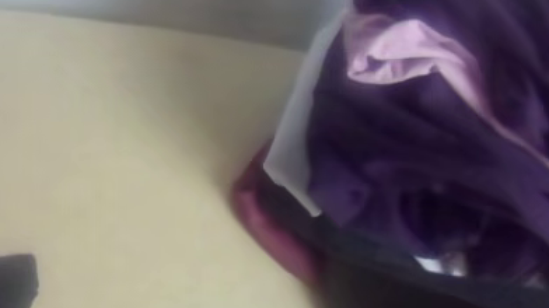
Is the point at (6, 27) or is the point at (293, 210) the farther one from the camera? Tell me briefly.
The point at (6, 27), I'd say.
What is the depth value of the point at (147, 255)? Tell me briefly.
Roughly 298 mm.
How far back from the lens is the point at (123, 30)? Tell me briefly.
Depth: 443 mm.
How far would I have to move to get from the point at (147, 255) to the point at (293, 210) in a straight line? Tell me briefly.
98 mm
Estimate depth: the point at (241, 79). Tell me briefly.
434 mm.
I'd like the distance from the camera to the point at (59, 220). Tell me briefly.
Estimated at 296 mm.
